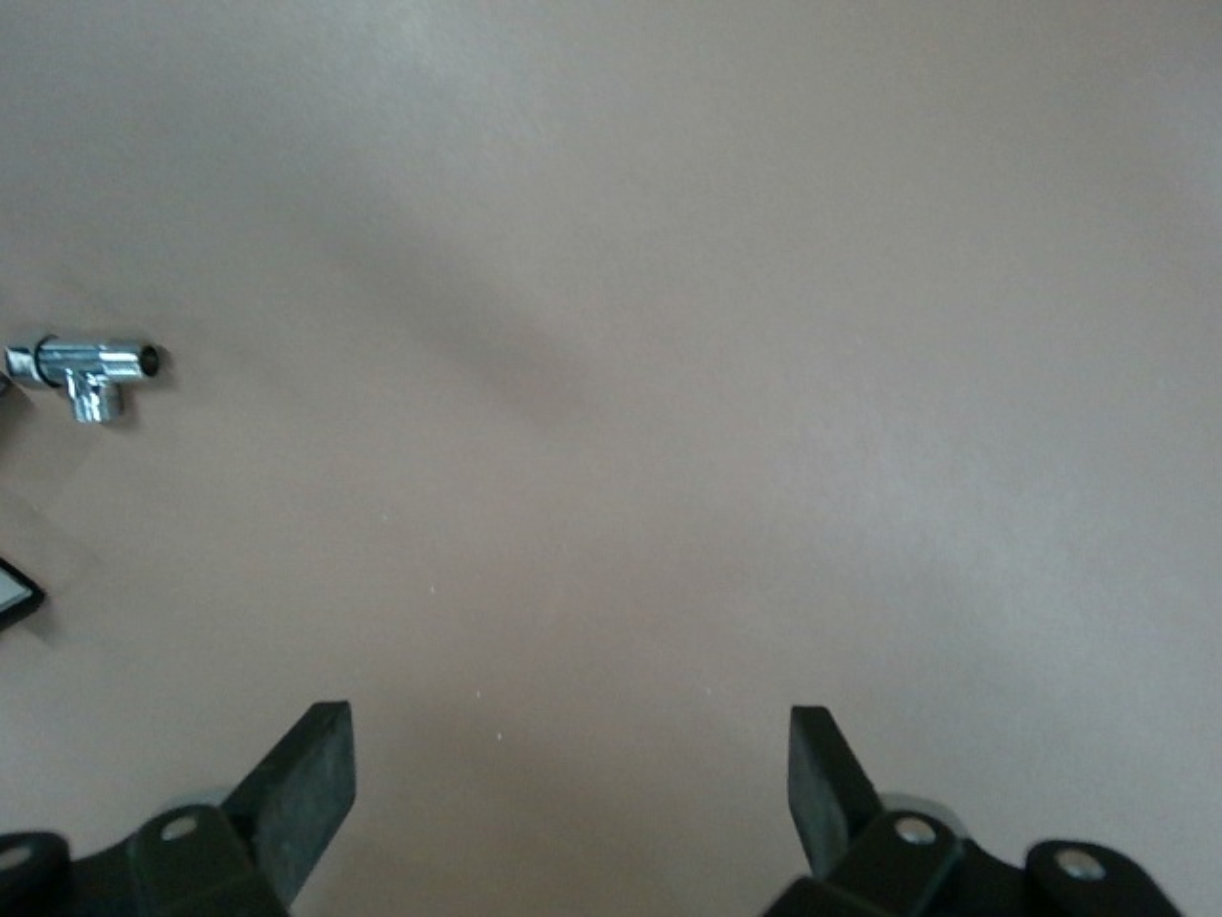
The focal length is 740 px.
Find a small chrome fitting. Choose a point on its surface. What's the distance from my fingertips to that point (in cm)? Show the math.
Where the fingertips would meet: at (570, 746), depth ≈ 16.4 cm
Small chrome fitting: at (86, 371), depth ≈ 32.9 cm
Forward = object depth - fingertip depth = 32.9 - 16.4 = 16.5 cm
Right of the fingertips ≈ -22.7 cm
Down from the fingertips ≈ -10.5 cm
Total distance = sqrt(forward^2 + right^2 + down^2) = sqrt(16.5^2 + (-22.7)^2 + (-10.5)^2) = 30.0 cm
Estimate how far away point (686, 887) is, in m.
0.395
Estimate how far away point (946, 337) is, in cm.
33.1
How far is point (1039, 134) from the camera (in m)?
0.312
